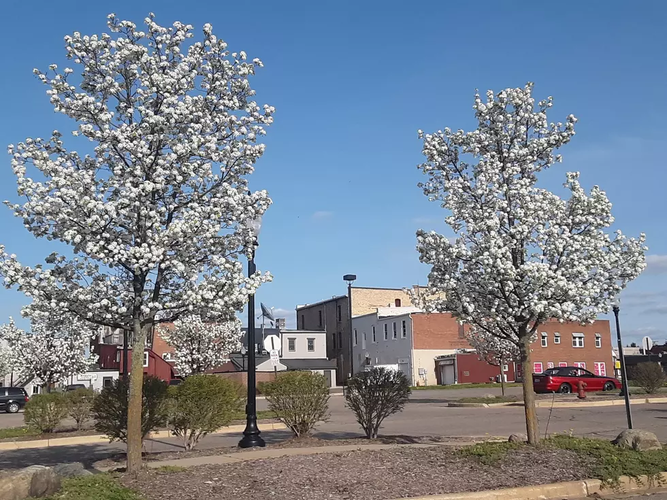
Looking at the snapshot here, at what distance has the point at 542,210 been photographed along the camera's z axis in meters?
10.7

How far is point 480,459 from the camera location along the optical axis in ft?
32.4

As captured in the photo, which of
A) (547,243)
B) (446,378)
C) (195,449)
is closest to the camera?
(547,243)

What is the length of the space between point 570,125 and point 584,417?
12.9m

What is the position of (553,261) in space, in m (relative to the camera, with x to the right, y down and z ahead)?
(3.63, 0.19, 10.77)

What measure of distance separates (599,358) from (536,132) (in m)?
57.4

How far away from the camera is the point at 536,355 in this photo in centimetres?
5909

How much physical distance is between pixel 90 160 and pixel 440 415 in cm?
1686

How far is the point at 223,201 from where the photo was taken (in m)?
9.40

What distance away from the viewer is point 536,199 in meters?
10.7

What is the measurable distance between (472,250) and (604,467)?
3.81 m

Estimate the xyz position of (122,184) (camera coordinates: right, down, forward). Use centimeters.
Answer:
(-297, -92, 921)

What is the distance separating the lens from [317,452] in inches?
453

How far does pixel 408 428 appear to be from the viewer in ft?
60.6

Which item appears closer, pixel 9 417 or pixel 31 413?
pixel 31 413

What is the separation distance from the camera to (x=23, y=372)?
114 ft

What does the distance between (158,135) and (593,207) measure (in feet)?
22.6

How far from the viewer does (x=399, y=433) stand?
16.9 metres

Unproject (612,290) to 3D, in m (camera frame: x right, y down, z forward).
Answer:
(4.64, 0.67, 10.84)

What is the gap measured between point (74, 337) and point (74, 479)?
94.9 feet

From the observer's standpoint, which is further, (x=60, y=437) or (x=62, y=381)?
(x=62, y=381)

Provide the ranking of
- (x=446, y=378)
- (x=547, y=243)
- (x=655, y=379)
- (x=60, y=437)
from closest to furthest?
(x=547, y=243), (x=60, y=437), (x=655, y=379), (x=446, y=378)

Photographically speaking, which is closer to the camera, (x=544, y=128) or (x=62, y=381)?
(x=544, y=128)
